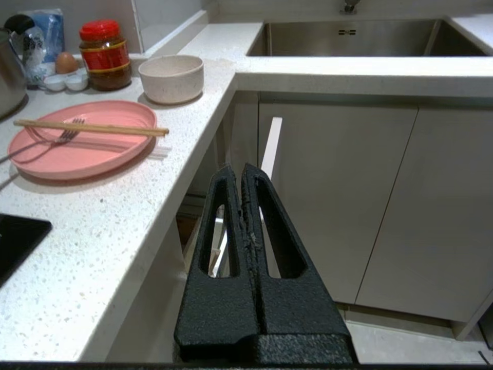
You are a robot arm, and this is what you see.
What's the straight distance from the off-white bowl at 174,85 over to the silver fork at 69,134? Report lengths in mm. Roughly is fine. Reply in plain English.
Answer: About 186 mm.
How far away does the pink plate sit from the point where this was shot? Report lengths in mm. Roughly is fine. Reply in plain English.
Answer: That's 460 mm.
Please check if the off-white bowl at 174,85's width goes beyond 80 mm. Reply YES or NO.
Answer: YES
